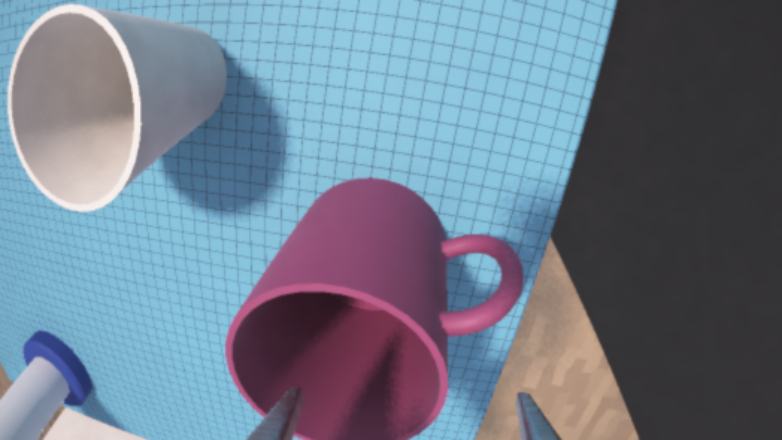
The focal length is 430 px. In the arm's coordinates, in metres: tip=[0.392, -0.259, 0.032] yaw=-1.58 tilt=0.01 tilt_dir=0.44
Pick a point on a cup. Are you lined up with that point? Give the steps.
Cup: at (94, 102)
Going straight down, the gripper lands at: (423, 237)
Gap right in the image: about -0.173 m
Gap up in the image: about 0.100 m
Image right, in the arm's axes = (cos(yaw), sin(yaw)) = (cos(-1.58), sin(-1.58)) = (-0.009, -1.000)
Image up, in the arm's axes = (-sin(yaw), cos(yaw)) = (1.000, -0.009)
Move = gap right * image right + gap up * image up = -0.173 * (-0.009, -1.000) + 0.100 * (1.000, -0.009) = (0.102, 0.172) m
New position = tip + move = (0.392, -0.259) + (0.102, 0.172) = (0.494, -0.087) m
Length of the move = sqrt(0.102^2 + 0.172^2) = 0.200 m
Lined up (within 0.02 m)? 0.200 >= 0.02, so no
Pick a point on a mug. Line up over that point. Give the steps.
Mug: at (355, 340)
Going straight down, the gripper lands at: (423, 237)
Gap right in the image: about -0.039 m
Gap up in the image: about -0.051 m
Image right, in the arm's axes = (cos(yaw), sin(yaw)) = (cos(-1.58), sin(-1.58)) = (-0.009, -1.000)
Image up, in the arm's axes = (-sin(yaw), cos(yaw)) = (1.000, -0.009)
Move = gap right * image right + gap up * image up = -0.039 * (-0.009, -1.000) + (-0.051) * (1.000, -0.009) = (-0.051, 0.039) m
New position = tip + move = (0.392, -0.259) + (-0.051, 0.039) = (0.341, -0.220) m
Length of the move = sqrt((-0.051)^2 + 0.039^2) = 0.064 m
Already lined up (within 0.02 m)? 0.064 >= 0.02, so no
